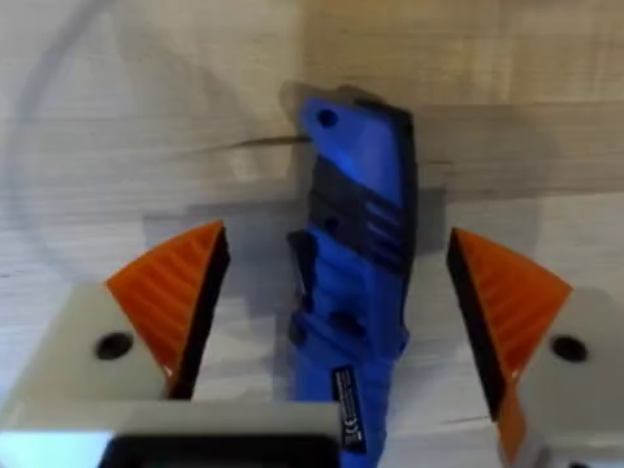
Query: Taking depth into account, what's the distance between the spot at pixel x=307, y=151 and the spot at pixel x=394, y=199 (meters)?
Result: Looks like 0.048 meters.
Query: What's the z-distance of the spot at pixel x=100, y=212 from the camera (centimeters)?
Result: The depth is 20.8 centimeters.
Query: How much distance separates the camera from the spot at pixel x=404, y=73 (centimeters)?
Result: The depth is 20.2 centimeters.
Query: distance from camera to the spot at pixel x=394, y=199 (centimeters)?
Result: Close to 18.4 centimeters.
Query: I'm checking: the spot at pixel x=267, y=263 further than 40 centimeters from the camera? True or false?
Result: false
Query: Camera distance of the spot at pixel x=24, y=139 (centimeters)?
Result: Looks like 19.3 centimeters.
